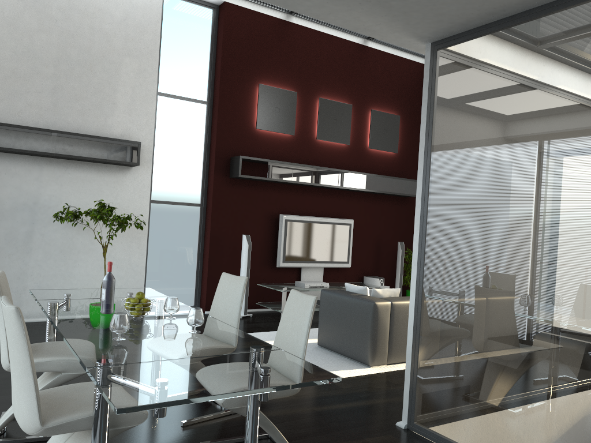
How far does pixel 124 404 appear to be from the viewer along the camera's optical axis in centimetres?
173

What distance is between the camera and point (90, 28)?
21.0 feet

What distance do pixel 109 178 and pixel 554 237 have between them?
5.41 meters

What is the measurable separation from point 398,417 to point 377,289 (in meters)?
1.77

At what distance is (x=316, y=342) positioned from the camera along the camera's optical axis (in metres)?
5.93

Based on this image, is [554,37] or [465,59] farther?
[465,59]

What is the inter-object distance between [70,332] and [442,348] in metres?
2.26

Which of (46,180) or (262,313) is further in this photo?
(262,313)

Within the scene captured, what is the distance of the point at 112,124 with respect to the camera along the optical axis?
6571 mm

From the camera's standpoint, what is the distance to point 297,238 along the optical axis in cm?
793

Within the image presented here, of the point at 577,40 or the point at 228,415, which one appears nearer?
the point at 577,40

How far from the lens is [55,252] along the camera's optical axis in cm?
626

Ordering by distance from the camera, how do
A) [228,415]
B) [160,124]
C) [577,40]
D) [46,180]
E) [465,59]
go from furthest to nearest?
1. [160,124]
2. [46,180]
3. [228,415]
4. [465,59]
5. [577,40]

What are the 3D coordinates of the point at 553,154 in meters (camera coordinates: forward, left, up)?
(2.79, -1.41, 0.36)

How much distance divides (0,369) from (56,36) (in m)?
3.99

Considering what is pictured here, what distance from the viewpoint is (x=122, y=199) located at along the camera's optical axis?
667cm

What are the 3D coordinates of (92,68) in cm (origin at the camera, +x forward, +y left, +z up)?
(642, 255, 191)

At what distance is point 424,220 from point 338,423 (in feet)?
5.05

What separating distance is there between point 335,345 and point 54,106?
4371 mm

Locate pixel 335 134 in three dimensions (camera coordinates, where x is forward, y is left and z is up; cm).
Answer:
(844, -66, 144)

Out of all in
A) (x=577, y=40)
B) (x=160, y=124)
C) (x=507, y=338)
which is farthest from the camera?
(x=160, y=124)

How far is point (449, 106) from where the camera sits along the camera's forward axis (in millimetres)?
3412

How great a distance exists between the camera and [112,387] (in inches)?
74.3
